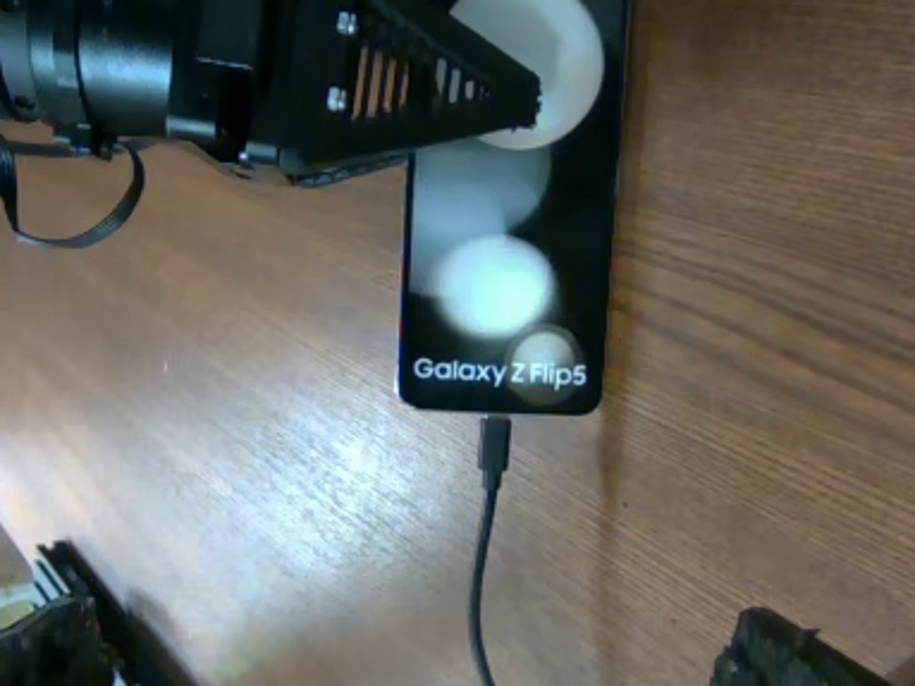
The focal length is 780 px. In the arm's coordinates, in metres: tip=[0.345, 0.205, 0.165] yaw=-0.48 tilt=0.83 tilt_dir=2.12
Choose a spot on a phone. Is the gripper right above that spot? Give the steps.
Phone: at (514, 190)
Where the gripper would land: (837, 463)
Gap right in the picture ≈ -0.094 m
Gap up in the picture ≈ 0.084 m
Picture right, in the arm's axes = (cos(yaw), sin(yaw)) = (cos(-0.48), sin(-0.48)) = (0.887, -0.462)
Picture up, in the arm's axes = (-sin(yaw), cos(yaw)) = (0.462, 0.887)
Move = gap right · picture right + gap up · picture up = -0.094 · (0.887, -0.462) + 0.084 · (0.462, 0.887) = (-0.045, 0.118) m
Target = tip + move = (0.345, 0.205) + (-0.045, 0.118) = (0.300, 0.323) m
Length of the move = √((-0.045)² + 0.118²) = 0.126 m
Lined up (within 0.02 m)? 0.126 ≥ 0.02, so no
